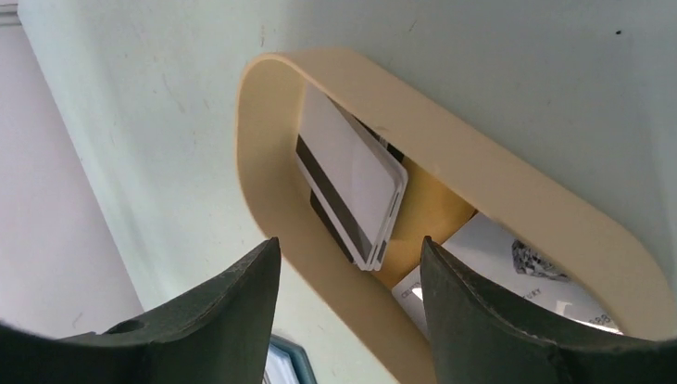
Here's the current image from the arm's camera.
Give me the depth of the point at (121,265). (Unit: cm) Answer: 91.4
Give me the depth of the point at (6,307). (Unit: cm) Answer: 78.4
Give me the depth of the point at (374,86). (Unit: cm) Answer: 14.7
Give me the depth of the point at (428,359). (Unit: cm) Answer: 17.3
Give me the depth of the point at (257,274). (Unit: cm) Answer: 11.2
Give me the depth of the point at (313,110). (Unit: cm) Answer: 19.7
